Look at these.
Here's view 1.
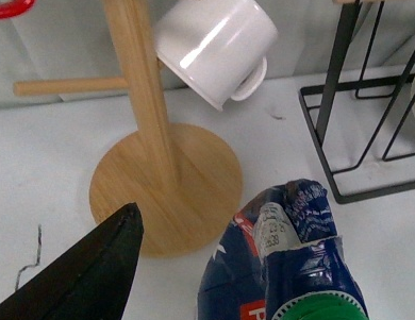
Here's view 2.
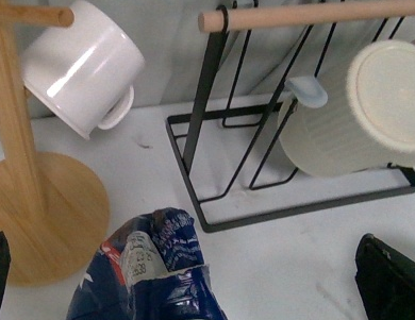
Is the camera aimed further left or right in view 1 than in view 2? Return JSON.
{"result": "left"}
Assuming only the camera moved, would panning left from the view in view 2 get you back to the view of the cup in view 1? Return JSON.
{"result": "yes"}
